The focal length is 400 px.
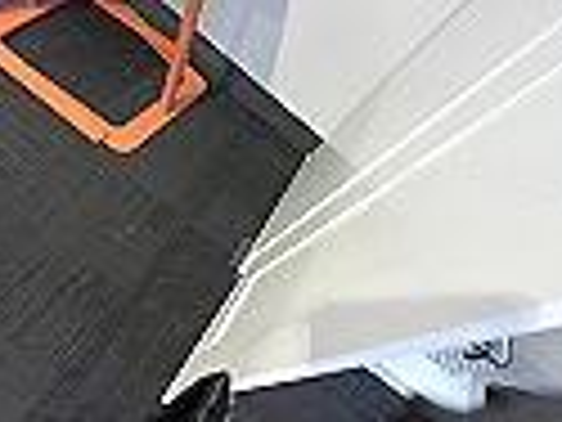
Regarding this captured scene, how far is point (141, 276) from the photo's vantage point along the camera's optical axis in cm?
92.5

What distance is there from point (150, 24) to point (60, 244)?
30.07 inches

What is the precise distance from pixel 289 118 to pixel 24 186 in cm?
77.9

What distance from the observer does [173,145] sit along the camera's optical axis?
3.668 feet

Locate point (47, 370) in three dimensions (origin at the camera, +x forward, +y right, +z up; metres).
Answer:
(0.754, -0.446, -0.305)

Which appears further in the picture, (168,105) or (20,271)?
(168,105)

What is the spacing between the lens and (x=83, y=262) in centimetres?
87.0

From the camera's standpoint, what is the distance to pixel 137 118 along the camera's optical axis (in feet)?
3.586

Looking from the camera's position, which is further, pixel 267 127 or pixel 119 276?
pixel 267 127

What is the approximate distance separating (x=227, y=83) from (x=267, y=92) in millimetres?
139

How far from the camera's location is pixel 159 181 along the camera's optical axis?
1.050 m

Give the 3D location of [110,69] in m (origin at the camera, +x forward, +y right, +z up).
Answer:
(1.112, -0.470, 0.389)

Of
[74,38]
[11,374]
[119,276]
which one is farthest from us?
[74,38]

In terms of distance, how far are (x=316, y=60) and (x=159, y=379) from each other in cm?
93.1

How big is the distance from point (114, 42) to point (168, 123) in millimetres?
280

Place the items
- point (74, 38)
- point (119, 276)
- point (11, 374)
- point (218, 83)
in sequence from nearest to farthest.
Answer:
point (11, 374) < point (119, 276) < point (74, 38) < point (218, 83)

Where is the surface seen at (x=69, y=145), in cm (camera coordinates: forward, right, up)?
(96.0, -50.4, 15.5)

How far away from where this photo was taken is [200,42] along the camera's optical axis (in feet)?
4.107

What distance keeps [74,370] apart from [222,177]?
61.3 cm

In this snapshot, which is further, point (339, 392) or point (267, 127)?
point (267, 127)

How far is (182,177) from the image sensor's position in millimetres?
1093

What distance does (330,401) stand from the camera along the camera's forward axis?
1.052 meters

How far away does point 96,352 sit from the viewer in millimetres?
812
